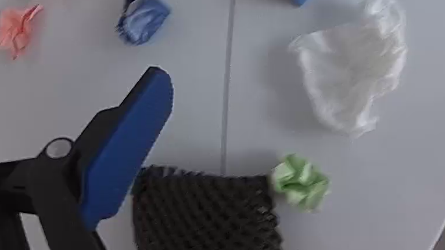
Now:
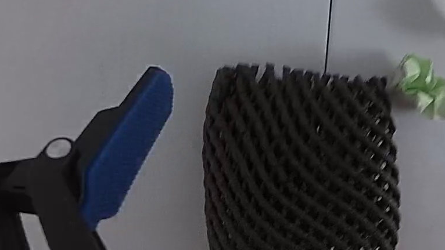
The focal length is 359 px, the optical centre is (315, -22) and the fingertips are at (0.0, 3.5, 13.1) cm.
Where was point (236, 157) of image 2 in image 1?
[151, 236]
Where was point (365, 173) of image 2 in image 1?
out of view
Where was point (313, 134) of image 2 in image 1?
[205, 221]
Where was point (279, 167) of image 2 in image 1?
[182, 244]
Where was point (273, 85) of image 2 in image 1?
[174, 184]
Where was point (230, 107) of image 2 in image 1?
[144, 199]
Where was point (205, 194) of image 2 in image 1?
out of view
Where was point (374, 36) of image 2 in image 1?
[263, 137]
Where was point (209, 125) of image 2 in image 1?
[133, 210]
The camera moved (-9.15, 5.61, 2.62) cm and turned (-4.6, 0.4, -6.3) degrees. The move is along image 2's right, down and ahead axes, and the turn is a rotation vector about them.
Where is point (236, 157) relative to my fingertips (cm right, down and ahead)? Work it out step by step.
Match in image 1: (151, 236)
Lens distortion: too large to triangulate
Depth ~ 16.7 cm
Right of the camera ~ -4.1 cm
Down from the camera ~ 9.3 cm
Offset = (right, down, depth) - fingertips = (-4.1, 9.3, 16.7) - (0.0, 3.5, 13.1) = (-4.1, 5.8, 3.6) cm
Would the fingertips close on that exact spot? no
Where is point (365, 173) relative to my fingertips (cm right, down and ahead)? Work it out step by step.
Match in image 1: out of view, so can't triangulate
Depth ~ 17.2 cm
Right of the camera ~ 2.7 cm
Down from the camera ~ 10.6 cm
Offset = (right, down, depth) - fingertips = (2.7, 10.6, 17.2) - (0.0, 3.5, 13.1) = (2.7, 7.1, 4.1) cm
Would the fingertips close on that exact spot? no
